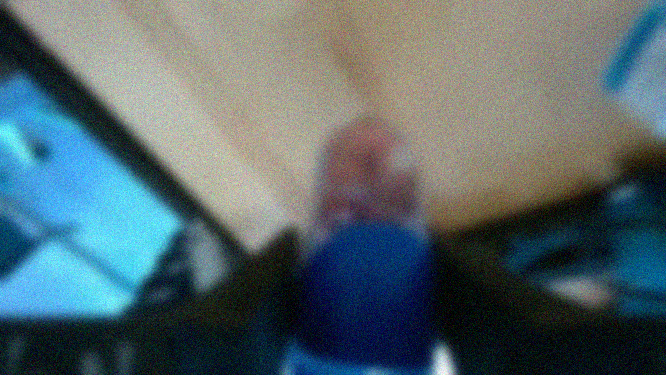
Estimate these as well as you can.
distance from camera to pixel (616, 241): 9.5 inches.
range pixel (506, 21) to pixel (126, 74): 9.0 inches.
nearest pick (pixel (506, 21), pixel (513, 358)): Pixel (513, 358).
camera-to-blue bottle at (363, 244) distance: 3.2 inches.
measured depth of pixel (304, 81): 8.1 inches.
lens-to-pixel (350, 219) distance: 3.4 inches.
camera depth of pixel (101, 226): 62.3 inches.
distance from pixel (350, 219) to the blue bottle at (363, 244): 0.3 inches.
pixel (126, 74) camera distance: 8.7 inches.
